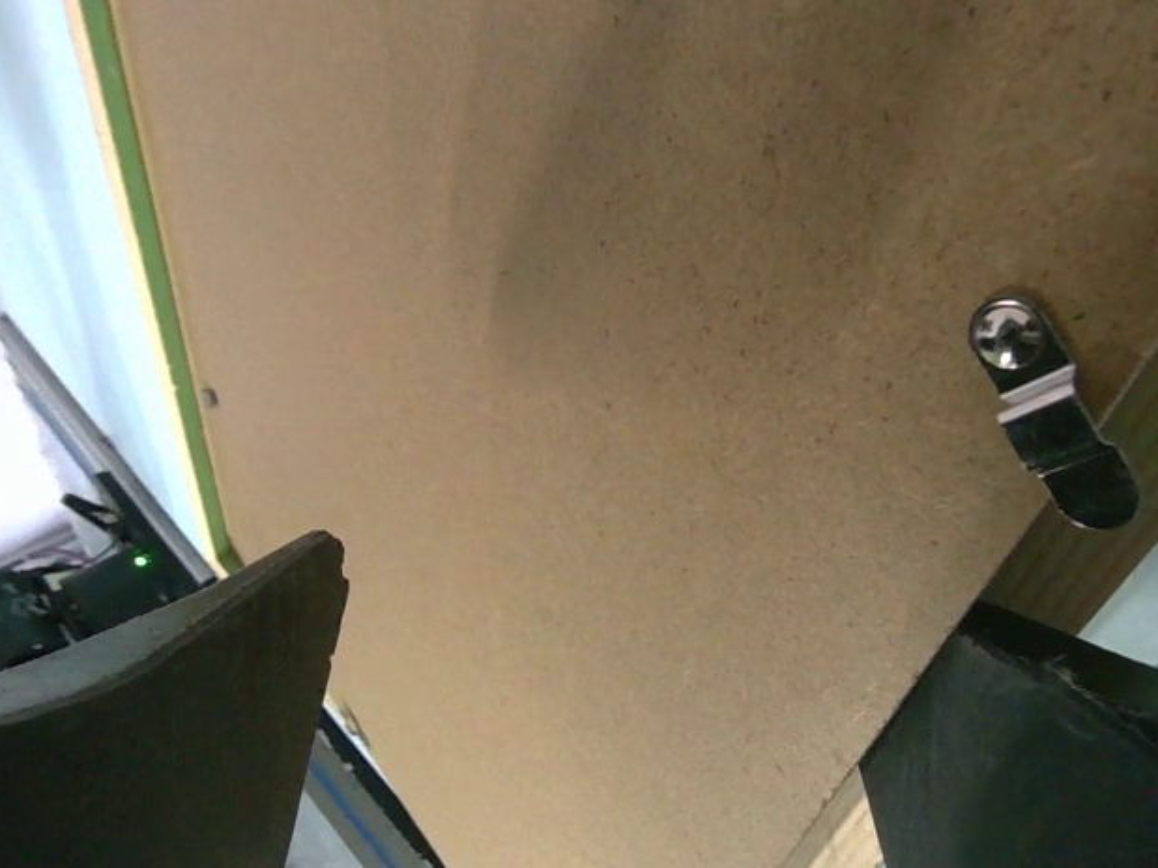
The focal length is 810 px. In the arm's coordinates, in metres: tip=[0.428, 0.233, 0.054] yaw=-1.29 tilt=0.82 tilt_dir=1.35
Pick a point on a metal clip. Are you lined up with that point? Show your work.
Metal clip: pixel (1054, 421)
Spot straight below the gripper: (621, 517)
Gap right in the picture ≈ 0.068 m
Gap up in the picture ≈ 0.049 m
Picture right, in the arm's axes = (cos(yaw), sin(yaw)) = (cos(-1.29), sin(-1.29)) = (0.277, -0.961)
Picture up, in the arm's axes = (-sin(yaw), cos(yaw)) = (0.961, 0.277)
Move = gap right × picture right + gap up × picture up = 0.068 × (0.277, -0.961) + 0.049 × (0.961, 0.277) = (0.066, -0.052) m
Goal = tip + move = (0.428, 0.233) + (0.066, -0.052) = (0.494, 0.181) m
Length of the move = √(0.066² + (-0.052)²) = 0.084 m
Lined up (within 0.02 m)? 0.084 ≥ 0.02, so no
